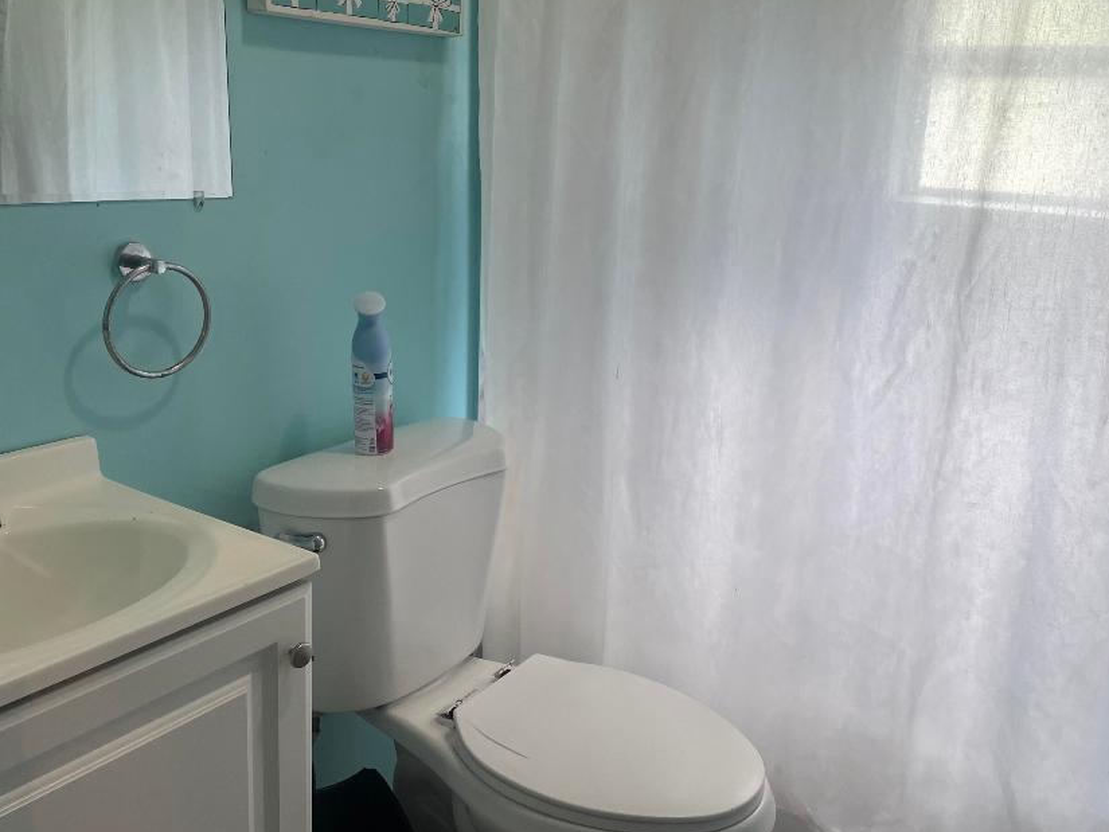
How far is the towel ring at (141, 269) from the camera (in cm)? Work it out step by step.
Opposite edges: (141, 245), (141, 379)
Real span ≈ 16.5 cm
Span in pixels = 379 - 245 = 134 px
Focal length ≈ 1030 px
Depth = focal length * real span / span in pixels = 1030 * 16.5 / 134 = 126.8 cm
